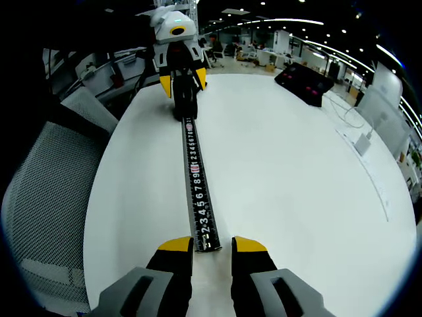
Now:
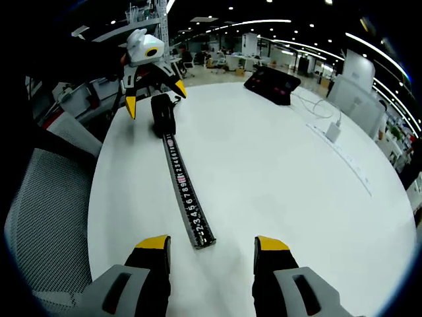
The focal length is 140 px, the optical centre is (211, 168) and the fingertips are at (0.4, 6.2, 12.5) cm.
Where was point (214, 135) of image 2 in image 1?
[238, 124]
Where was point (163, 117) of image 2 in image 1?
[184, 99]
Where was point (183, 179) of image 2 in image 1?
[197, 169]
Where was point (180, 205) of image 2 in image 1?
[189, 197]
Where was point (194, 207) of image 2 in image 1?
[204, 203]
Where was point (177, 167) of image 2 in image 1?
[193, 154]
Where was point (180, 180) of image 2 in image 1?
[194, 170]
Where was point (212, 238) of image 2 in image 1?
[218, 244]
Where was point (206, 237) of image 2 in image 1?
[210, 241]
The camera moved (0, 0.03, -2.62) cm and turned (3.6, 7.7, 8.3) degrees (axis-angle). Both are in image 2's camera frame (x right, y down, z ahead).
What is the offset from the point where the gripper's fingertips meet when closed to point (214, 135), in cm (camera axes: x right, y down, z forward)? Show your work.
Same point in image 1: (238, 124)
Lens distortion: small
With the camera's turn undone = (238, 124) rotated by (-3.6, -7.7, -8.3) degrees = (213, 132)
Disparity in y = 132 - 135 = -3 px, too small to triangulate
Estimated depth ≈ 29.3 cm
Right of the camera ≈ 0.6 cm
Down from the camera ≈ -7.2 cm
Offset = (right, down, depth) - fingertips = (0.6, -7.2, 29.3) - (0.4, 6.2, 12.5) = (0.2, -13.4, 16.8) cm
Is that point where the fingertips would close? no
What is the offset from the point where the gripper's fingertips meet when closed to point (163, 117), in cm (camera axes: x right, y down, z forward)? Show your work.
Same point in image 1: (184, 99)
Lens distortion: small
With the camera's turn undone = (184, 99) rotated by (-3.6, -7.7, -8.3) degrees = (156, 113)
Disparity in x = 156 - 163 = -7 px, too small to triangulate
Estimated depth ≈ 26.5 cm
Right of the camera ≈ -10.0 cm
Down from the camera ≈ -10.6 cm
Offset = (right, down, depth) - fingertips = (-10.0, -10.6, 26.5) - (0.4, 6.2, 12.5) = (-10.4, -16.8, 14.0) cm
Is that point where the fingertips would close? no
